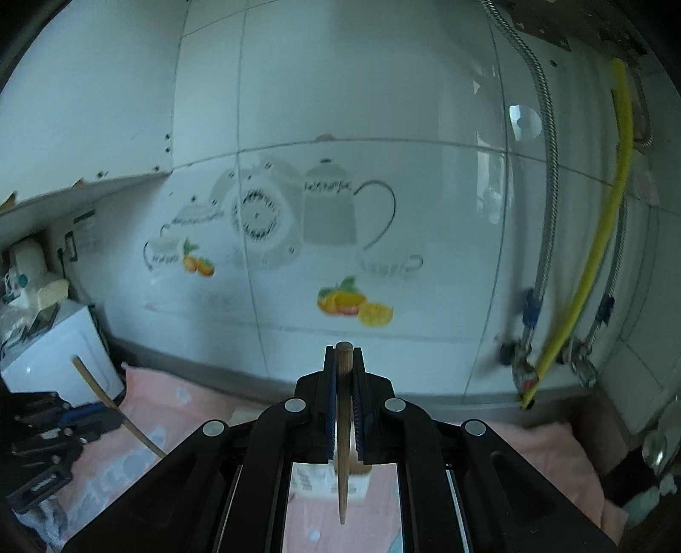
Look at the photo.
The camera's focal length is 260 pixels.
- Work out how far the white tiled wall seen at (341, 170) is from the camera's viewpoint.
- 0.278 meters.
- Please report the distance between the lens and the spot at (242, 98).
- 0.256 meters.
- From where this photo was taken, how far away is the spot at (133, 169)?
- 0.233 meters.
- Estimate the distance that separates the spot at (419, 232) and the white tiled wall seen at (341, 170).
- 0.115 meters.
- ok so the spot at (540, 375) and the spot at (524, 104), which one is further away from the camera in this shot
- The spot at (540, 375).
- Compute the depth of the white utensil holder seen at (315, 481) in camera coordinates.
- 0.274 meters.
